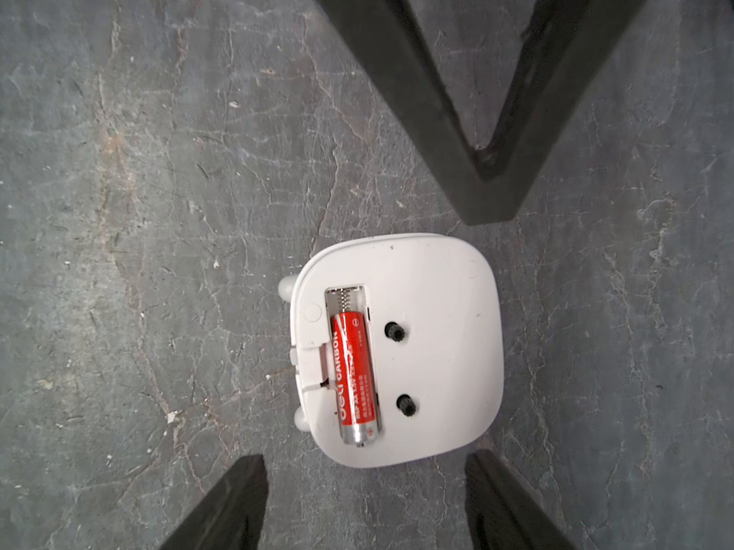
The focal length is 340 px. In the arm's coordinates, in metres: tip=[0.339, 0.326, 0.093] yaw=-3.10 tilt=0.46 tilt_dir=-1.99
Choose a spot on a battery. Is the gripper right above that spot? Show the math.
Battery: at (357, 408)
Where the gripper would land: (344, 416)
Gap right in the picture: about 0.005 m
Gap up in the picture: about 0.004 m
Picture right, in the arm's axes = (cos(yaw), sin(yaw)) = (cos(-3.10), sin(-3.10)) = (-0.999, -0.042)
Picture up, in the arm's axes = (-sin(yaw), cos(yaw)) = (0.042, -0.999)
Move = gap right * picture right + gap up * picture up = 0.005 * (-0.999, -0.042) + 0.004 * (0.042, -0.999) = (-0.005, -0.004) m
New position = tip + move = (0.339, 0.326) + (-0.005, -0.004) = (0.334, 0.322) m
Length of the move = sqrt((-0.005)^2 + (-0.004)^2) = 0.006 m
Lined up (within 0.02 m)? 0.006 < 0.02, so yes
